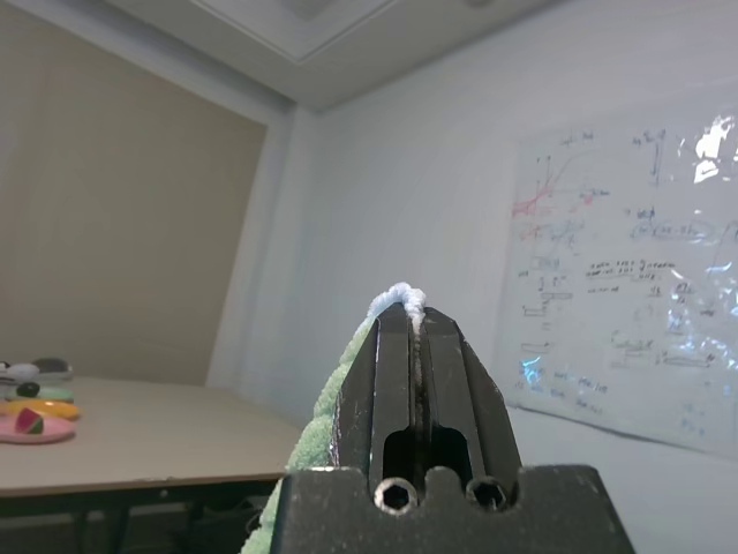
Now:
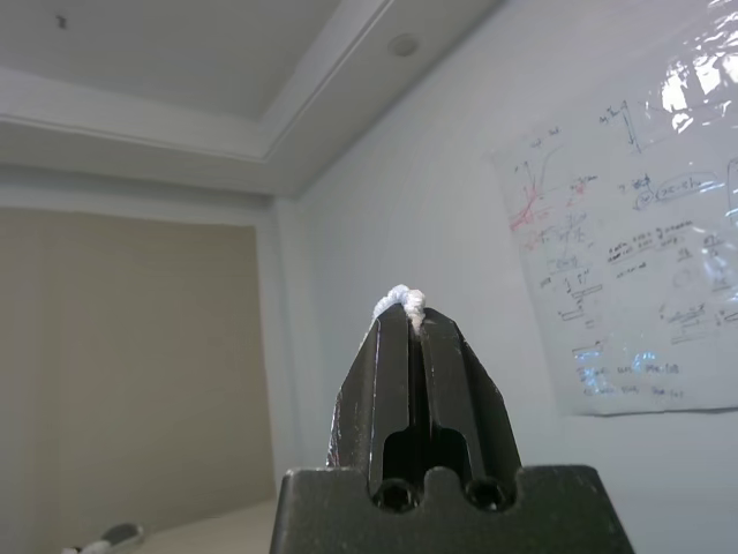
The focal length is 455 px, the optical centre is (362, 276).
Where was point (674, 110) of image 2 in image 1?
[704, 156]
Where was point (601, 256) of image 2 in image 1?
[581, 268]
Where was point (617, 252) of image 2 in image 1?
[598, 269]
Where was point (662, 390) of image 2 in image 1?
[585, 403]
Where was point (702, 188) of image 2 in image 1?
[697, 238]
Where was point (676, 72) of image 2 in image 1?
[722, 121]
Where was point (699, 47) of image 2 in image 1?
out of view
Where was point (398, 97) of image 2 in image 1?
[453, 48]
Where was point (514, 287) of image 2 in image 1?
[492, 270]
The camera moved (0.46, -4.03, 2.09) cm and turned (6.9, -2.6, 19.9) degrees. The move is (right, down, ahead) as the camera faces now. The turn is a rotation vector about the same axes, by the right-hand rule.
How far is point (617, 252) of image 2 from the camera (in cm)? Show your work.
In image 1: (598, 269)
Lens distortion: small
Corrected for the turn = (598, 269) rotated by (-6.9, 2.6, -19.9) degrees = (616, 238)
Parallax in y = 238 − 252 = -14 px
Pixels from centre = 238 − 276 = -38 px
Depth = (focal length × move down − pixels from centre × move ahead) / parallax = (455 × (-4.03) − (-38) × 2.09) / (-14) = (-1833.65 − (-79.42)) / (-14) = -1754.23 / (-14) = 125.3 cm
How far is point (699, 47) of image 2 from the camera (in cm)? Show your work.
In image 1: out of view, so can't triangulate
Depth ≈ 111.2 cm
